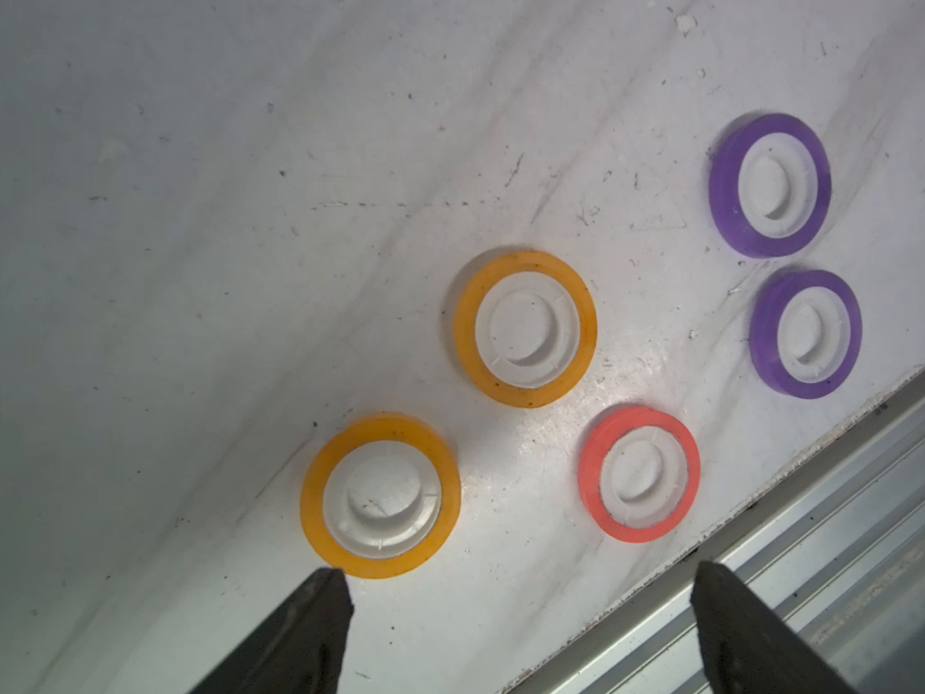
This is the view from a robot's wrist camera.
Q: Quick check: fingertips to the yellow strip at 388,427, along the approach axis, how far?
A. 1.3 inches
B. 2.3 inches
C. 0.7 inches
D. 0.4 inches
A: B
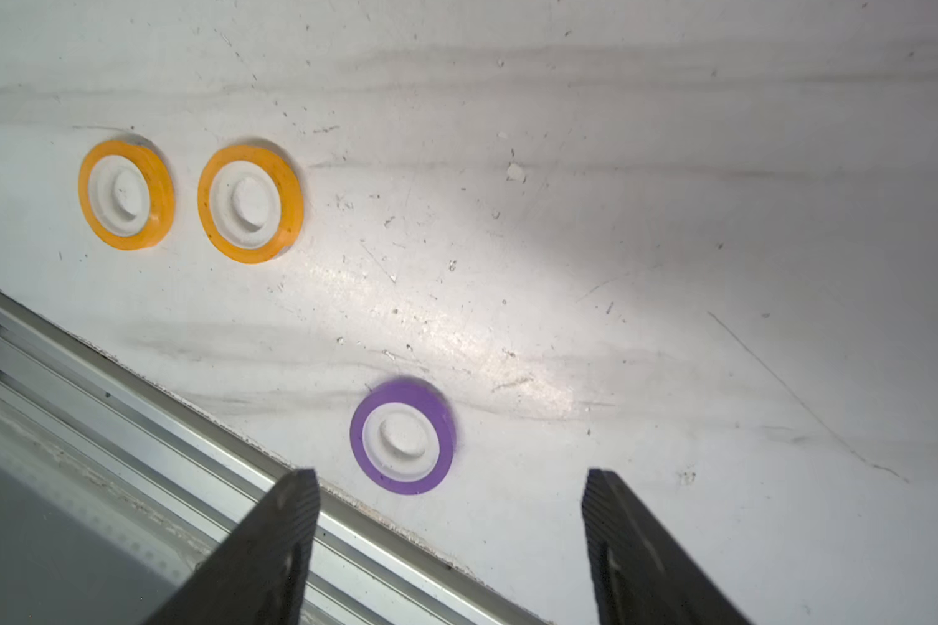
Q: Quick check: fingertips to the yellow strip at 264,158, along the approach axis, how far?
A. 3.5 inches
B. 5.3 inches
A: B
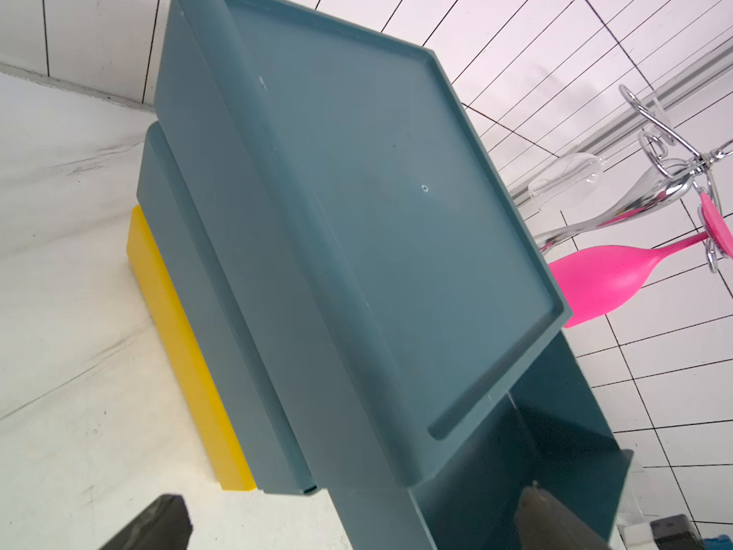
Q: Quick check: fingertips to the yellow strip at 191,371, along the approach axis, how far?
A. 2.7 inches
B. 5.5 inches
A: B
